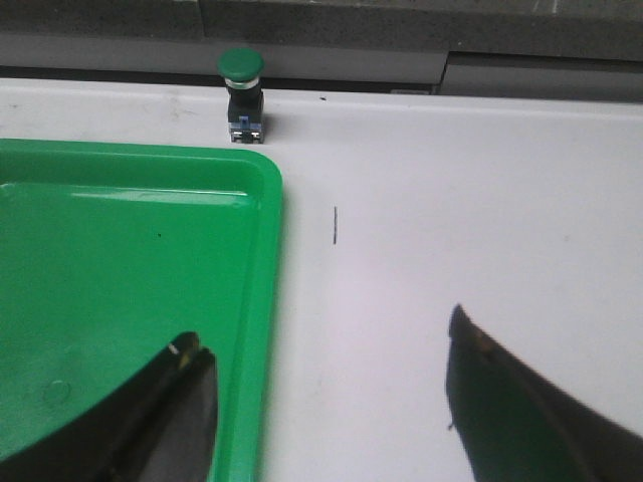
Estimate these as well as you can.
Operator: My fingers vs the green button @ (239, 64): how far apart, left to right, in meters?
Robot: left 0.068
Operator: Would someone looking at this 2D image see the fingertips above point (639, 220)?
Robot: Nope.
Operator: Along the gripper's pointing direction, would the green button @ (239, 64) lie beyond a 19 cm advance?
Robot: Yep.
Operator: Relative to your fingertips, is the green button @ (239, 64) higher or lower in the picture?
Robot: Higher.
